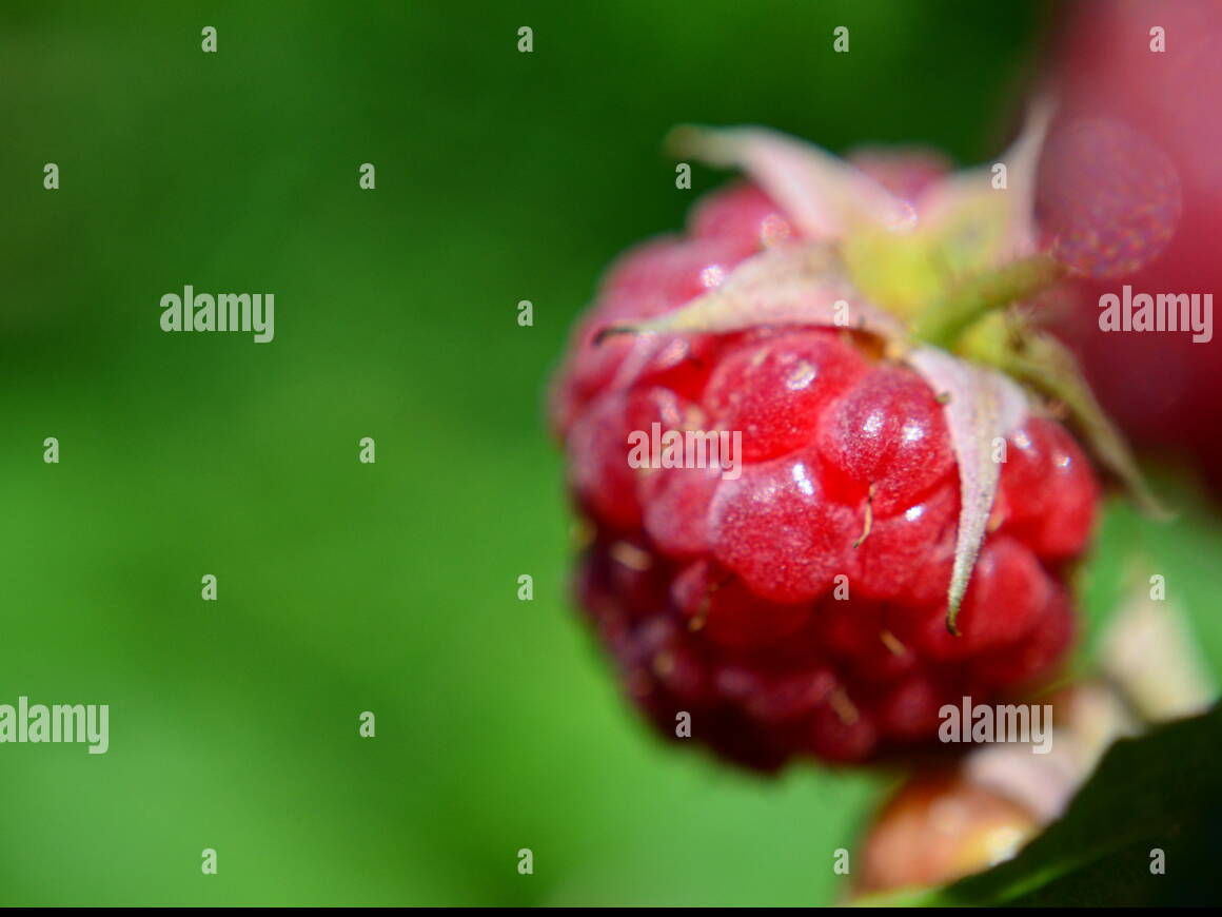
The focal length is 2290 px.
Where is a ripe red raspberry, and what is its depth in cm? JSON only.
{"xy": [799, 521], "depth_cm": 6.9}
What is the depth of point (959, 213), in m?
0.08
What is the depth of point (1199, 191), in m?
0.09
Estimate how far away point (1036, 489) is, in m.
0.07
